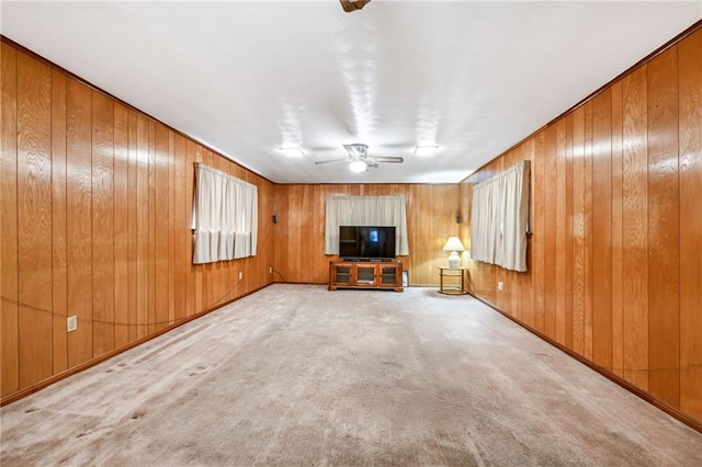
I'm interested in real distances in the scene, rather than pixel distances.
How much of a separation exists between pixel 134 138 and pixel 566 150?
4449 mm

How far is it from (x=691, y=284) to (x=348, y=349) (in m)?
2.62

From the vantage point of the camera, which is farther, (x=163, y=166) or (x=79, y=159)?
(x=163, y=166)

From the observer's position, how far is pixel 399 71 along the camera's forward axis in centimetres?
242

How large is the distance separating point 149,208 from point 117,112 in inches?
39.2

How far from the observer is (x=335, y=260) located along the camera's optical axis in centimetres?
741

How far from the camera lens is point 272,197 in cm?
750

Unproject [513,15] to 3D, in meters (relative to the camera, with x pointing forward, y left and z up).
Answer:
(1.80, -0.95, 1.27)

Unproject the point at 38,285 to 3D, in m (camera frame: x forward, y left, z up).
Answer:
(2.27, 2.29, -0.38)

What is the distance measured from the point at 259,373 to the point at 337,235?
4.99 metres

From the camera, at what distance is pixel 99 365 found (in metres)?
2.71

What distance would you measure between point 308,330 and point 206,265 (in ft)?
6.31

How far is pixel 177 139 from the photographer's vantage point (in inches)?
153

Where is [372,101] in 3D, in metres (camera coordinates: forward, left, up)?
(2.92, -0.20, 1.25)

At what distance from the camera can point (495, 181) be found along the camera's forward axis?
4.86 metres

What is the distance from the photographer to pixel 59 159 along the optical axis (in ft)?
7.99

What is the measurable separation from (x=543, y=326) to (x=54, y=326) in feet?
15.2

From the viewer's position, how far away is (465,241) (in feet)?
22.1

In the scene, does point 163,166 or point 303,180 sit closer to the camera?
point 163,166

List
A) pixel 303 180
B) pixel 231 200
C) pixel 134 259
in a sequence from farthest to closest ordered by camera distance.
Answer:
pixel 303 180, pixel 231 200, pixel 134 259

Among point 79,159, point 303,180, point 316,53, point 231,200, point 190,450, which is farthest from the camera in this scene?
point 303,180

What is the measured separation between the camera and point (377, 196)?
289 inches

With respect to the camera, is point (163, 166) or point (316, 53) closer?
point (316, 53)
